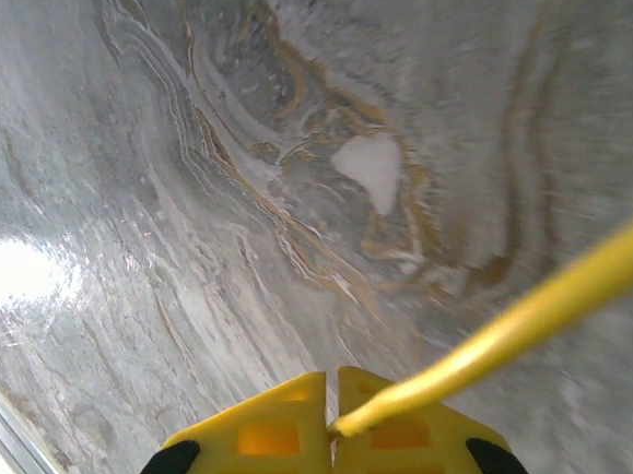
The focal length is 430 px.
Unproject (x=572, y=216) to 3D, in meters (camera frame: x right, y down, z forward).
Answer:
(0.058, -0.005, 0.095)

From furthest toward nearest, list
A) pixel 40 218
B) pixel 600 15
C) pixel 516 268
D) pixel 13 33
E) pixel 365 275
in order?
pixel 40 218 > pixel 13 33 > pixel 365 275 > pixel 516 268 > pixel 600 15

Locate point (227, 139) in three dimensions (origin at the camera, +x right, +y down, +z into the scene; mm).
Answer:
(-28, -31, 134)

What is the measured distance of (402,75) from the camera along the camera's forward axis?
103mm

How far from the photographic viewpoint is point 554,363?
0.351ft

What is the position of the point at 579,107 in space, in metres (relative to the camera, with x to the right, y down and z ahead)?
(0.056, -0.027, 0.088)

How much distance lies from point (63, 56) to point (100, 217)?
0.062 metres

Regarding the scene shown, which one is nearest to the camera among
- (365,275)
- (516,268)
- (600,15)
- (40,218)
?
(600,15)

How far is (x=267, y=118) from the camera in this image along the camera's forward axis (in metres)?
0.125

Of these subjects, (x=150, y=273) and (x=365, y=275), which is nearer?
(x=365, y=275)

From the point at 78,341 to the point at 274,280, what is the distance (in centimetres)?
13.5

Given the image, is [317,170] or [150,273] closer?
[317,170]

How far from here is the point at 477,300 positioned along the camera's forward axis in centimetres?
11.2

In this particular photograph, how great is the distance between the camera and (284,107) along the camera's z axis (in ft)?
0.396

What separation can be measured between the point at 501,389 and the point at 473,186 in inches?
2.26

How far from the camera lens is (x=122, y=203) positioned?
167 mm

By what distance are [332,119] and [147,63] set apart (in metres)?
0.069

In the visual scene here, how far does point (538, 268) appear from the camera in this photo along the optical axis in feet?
0.334

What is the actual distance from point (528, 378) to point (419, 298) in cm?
3.5

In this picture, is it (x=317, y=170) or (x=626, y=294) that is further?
(x=317, y=170)

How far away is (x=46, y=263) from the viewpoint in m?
0.208

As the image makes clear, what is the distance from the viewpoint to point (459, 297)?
114 millimetres
